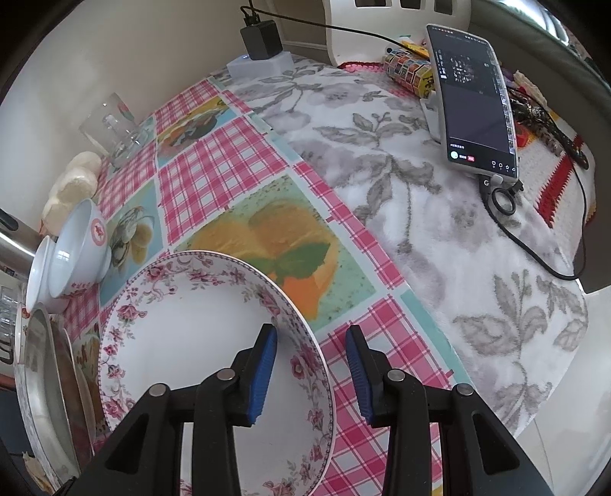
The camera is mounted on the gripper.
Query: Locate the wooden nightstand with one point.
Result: There isn't a wooden nightstand in this view.
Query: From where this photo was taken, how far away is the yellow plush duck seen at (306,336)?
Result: This photo doesn't show any yellow plush duck.
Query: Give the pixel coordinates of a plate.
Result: (182,335)
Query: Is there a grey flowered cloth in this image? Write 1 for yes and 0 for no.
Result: 1
